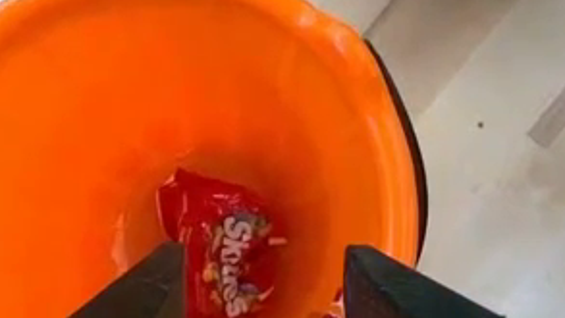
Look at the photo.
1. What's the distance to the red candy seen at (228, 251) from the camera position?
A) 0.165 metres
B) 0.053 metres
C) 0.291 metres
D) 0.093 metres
C
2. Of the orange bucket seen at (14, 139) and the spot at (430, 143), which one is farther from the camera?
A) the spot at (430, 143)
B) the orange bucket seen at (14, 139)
A
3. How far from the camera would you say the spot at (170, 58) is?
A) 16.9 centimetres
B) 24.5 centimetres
B
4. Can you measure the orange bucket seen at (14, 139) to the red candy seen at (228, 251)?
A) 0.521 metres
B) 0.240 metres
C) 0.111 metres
C
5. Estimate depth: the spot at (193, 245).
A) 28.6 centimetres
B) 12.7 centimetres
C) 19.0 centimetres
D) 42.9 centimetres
A
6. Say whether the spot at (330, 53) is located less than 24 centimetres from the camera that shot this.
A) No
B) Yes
B
